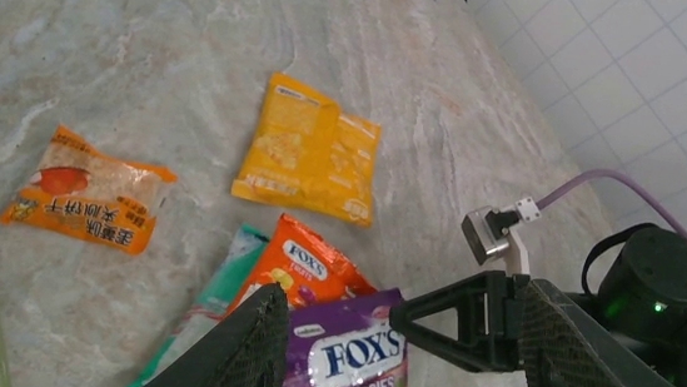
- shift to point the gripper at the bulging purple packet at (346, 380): 38 mm left; 224 mm down
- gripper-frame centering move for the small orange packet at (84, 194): 231 mm left; 126 mm down
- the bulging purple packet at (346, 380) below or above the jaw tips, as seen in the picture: below
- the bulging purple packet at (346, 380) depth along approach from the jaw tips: 148 mm
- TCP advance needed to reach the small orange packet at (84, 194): 224 mm
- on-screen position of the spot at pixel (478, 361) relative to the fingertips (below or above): below
